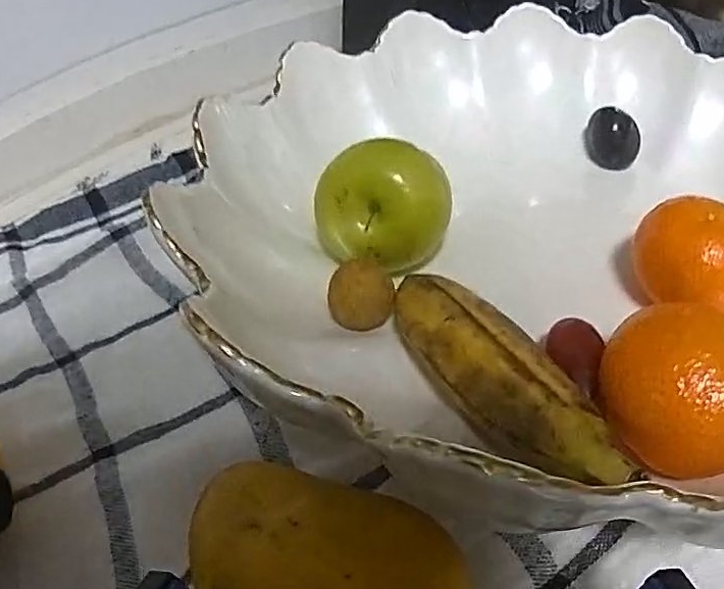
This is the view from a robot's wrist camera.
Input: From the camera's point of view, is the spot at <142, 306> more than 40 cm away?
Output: nope
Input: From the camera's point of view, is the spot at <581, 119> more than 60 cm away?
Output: nope
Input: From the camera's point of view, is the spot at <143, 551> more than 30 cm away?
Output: nope
